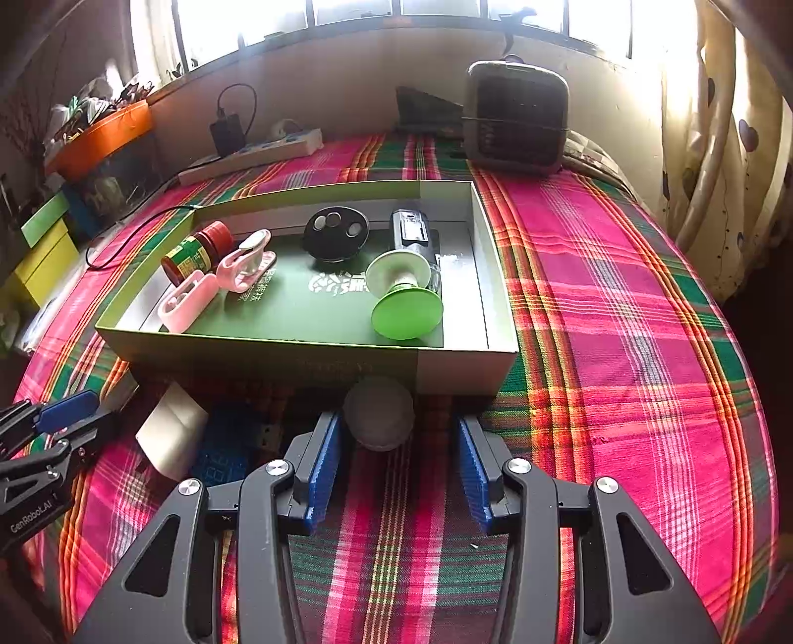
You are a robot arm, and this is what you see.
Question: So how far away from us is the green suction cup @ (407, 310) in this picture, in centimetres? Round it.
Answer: 14 centimetres

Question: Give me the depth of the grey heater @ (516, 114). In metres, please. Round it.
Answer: 0.24 metres

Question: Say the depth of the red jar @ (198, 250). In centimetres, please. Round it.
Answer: 18 centimetres

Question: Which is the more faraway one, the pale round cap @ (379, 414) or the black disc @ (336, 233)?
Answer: the black disc

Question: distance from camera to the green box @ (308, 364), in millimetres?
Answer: 121 millimetres

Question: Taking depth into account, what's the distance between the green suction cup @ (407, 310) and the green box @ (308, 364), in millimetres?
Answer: 49 millimetres

